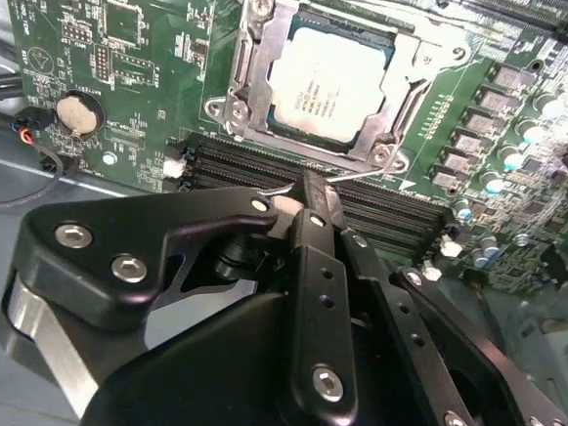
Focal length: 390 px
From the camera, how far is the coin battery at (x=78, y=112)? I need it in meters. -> 0.193 m
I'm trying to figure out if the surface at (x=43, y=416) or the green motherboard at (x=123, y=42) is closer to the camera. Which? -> the surface at (x=43, y=416)
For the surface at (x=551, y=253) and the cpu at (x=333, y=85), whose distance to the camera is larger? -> the surface at (x=551, y=253)
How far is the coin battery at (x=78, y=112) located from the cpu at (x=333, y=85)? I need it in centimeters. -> 12.7 cm
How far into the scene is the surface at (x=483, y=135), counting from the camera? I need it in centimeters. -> 17.9 cm
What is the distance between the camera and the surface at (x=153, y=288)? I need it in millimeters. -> 70 mm
